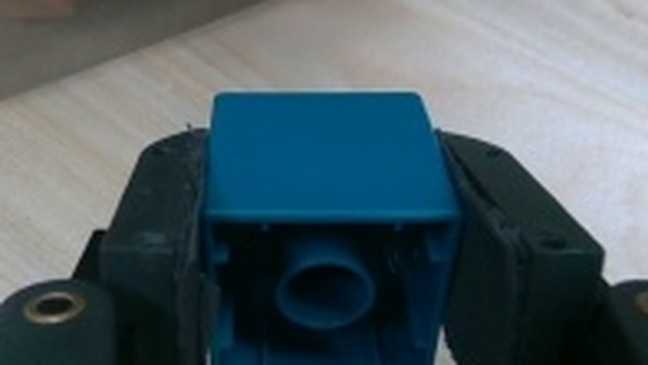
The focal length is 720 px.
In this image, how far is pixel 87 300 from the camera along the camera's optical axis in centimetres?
6.9

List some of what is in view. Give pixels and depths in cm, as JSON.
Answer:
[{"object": "blue block", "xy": [320, 241], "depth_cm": 9.0}]

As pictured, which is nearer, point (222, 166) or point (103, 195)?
point (222, 166)

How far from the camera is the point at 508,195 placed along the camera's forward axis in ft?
0.28

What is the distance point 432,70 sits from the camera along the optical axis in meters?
0.19

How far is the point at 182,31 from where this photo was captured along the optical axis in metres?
0.18

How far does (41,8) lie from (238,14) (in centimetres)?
5.8

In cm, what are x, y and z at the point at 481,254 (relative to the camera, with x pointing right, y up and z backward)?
(1.8, -0.8, -8.4)

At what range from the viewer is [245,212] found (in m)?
0.09

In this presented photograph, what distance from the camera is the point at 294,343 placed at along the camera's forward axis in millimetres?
97

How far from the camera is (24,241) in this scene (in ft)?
0.55

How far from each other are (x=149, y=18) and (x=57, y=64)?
0.086ft

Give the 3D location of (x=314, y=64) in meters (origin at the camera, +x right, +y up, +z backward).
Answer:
(-0.003, 0.031, -0.185)

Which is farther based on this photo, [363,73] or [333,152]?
[363,73]

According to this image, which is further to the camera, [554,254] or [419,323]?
[419,323]

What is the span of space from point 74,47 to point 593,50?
13.2cm

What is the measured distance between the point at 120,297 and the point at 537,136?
0.13 meters

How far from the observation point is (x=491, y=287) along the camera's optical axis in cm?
8.1
